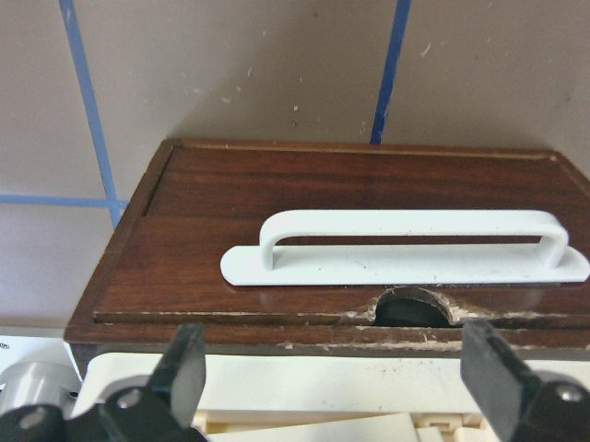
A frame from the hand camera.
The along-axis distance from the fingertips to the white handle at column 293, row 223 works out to 6.5 cm.
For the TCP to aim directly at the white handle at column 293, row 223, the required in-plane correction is 1.7 cm to the left and 2.4 cm up.
